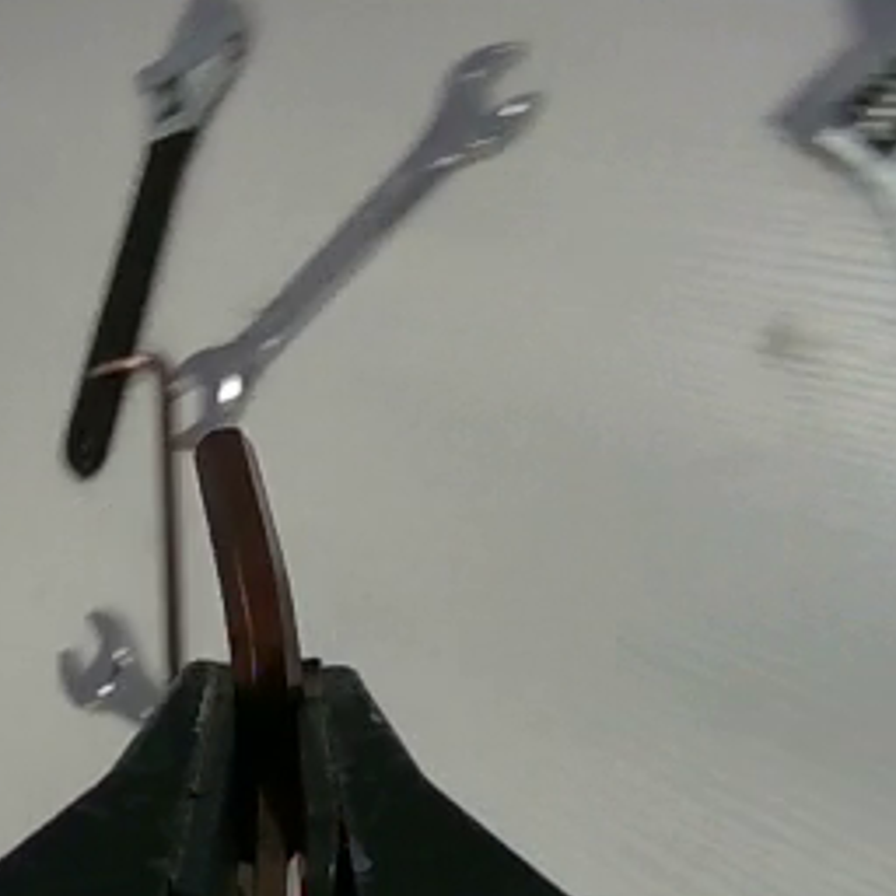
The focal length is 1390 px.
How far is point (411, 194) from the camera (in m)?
0.433
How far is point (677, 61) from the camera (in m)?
0.375
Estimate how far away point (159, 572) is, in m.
0.483
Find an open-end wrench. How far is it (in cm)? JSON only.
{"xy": [470, 124], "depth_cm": 42.1}
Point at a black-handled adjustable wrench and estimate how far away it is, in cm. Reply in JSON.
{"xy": [197, 68], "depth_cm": 50.9}
